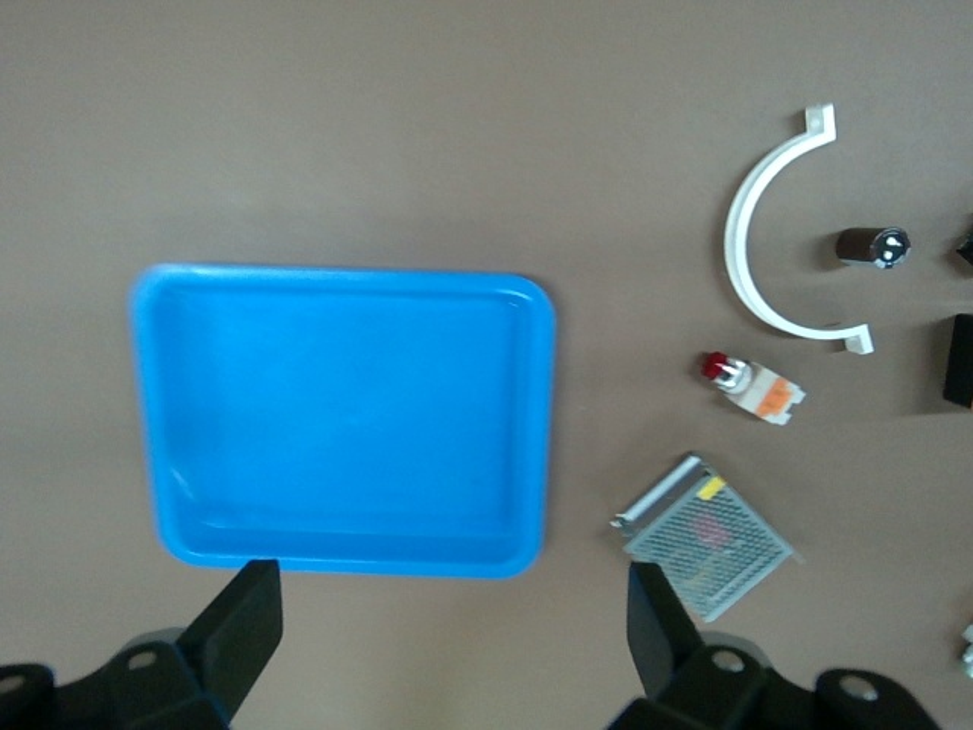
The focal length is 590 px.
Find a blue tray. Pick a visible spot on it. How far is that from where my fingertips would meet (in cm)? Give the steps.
Where the fingertips would meet: pixel (454, 594), depth ~ 16.4 cm
Blue tray: pixel (350, 422), depth ~ 51.1 cm
Forward = object depth - fingertip depth = 51.1 - 16.4 = 34.7 cm
Right of the fingertips ~ -11.2 cm
Down from the fingertips ~ -1.9 cm
Distance = sqrt(forward**2 + right**2 + down**2) = sqrt(34.7**2 + (-11.2)**2 + (-1.9)**2) = 36.5 cm
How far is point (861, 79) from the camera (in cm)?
44.6
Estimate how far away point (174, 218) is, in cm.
47.2
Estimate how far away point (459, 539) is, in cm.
53.4
